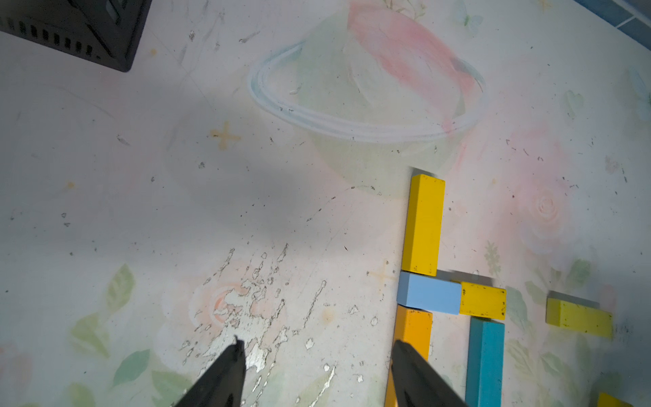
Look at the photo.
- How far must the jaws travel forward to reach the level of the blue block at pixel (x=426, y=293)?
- About 97 millimetres.
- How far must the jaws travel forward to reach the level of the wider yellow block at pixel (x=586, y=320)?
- About 124 millimetres.
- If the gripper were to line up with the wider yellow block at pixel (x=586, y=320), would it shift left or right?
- Easy: right.
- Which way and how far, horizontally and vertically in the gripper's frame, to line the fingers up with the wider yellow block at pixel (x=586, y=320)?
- Move 315 millimetres right and 133 millimetres down.
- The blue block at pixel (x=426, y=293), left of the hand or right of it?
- Looks like right.
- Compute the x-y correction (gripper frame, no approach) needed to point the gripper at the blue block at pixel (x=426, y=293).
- Move 100 millimetres right and 68 millimetres down.
